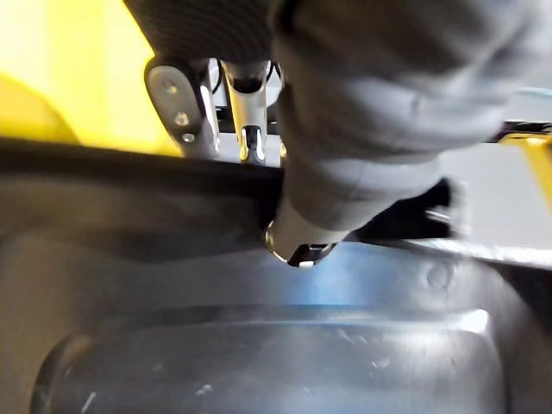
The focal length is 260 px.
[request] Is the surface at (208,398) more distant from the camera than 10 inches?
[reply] No.
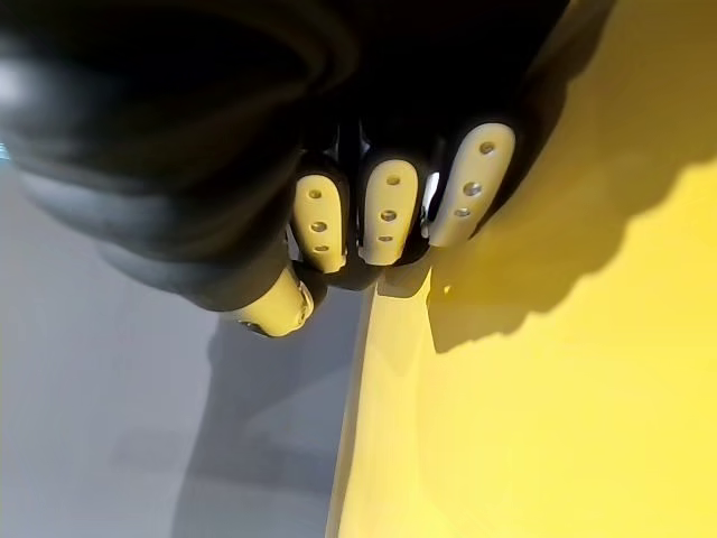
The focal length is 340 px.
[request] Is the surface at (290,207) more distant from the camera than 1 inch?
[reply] Yes.
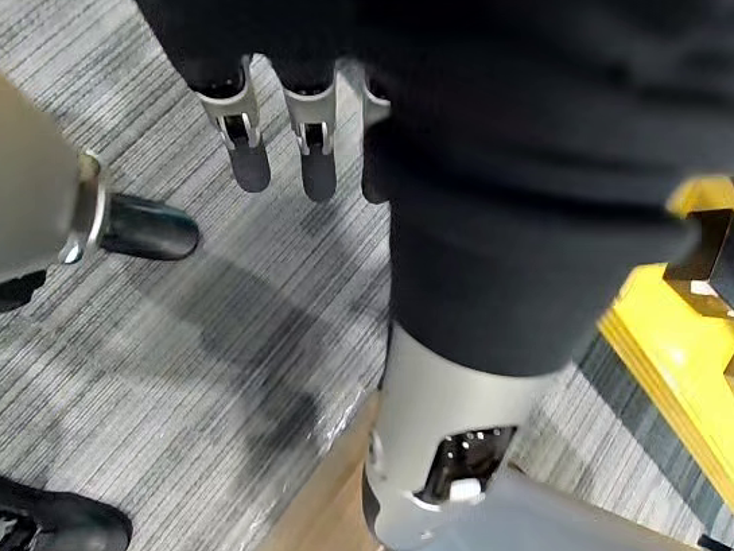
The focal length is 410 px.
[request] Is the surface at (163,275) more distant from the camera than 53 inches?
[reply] No.
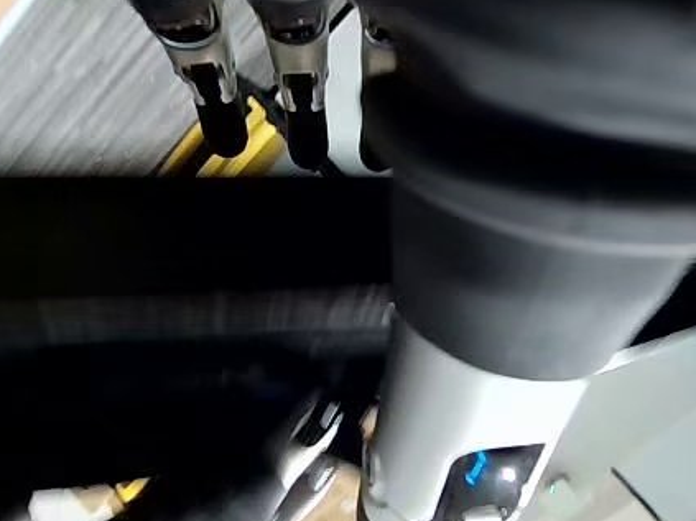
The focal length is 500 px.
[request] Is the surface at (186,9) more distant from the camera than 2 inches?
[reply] Yes.
